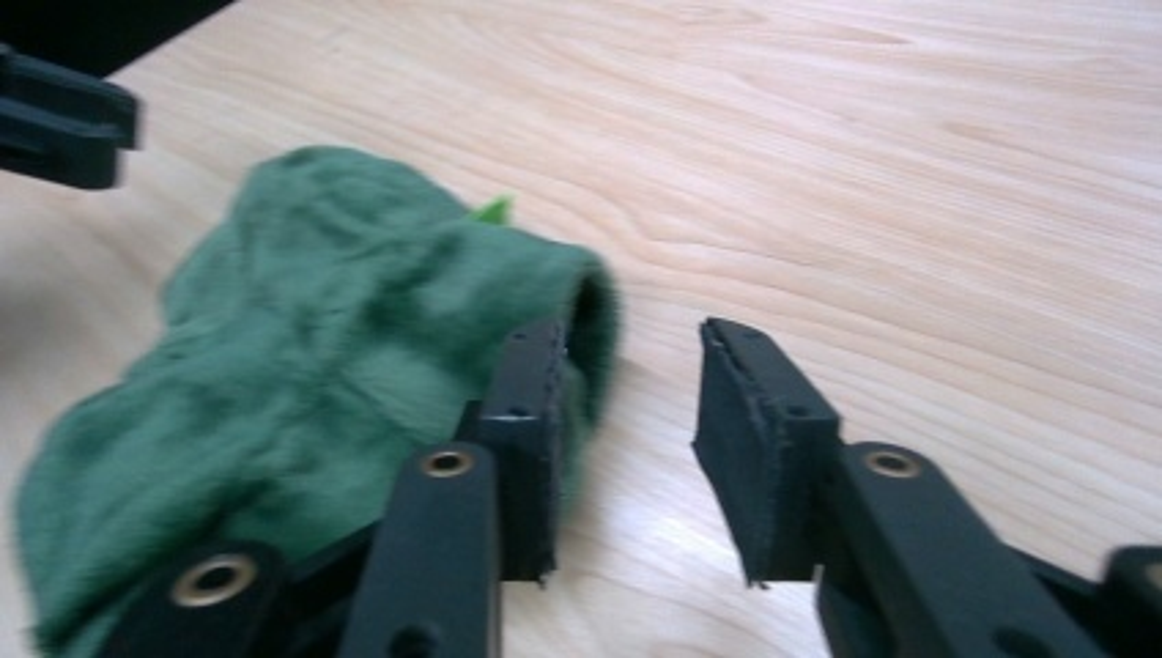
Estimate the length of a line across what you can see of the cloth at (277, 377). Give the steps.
Actual size ≈ 15.7 cm
Opposite edges: (37, 451), (608, 276)
Apparent size = √((608 − 37)² + (451 − 276)²) = 597 px
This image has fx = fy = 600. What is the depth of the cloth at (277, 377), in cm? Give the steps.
Depth = focal length × actual size ÷ apparent size = 600 × 15.7 ÷ 597 = 15.8 cm
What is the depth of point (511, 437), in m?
0.075
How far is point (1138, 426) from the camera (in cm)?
15.4
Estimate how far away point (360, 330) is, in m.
0.155
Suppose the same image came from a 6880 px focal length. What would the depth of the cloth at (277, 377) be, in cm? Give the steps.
Depth = focal length × actual size ÷ apparent size = 6880 × 15.7 ÷ 597 = 180.9 cm
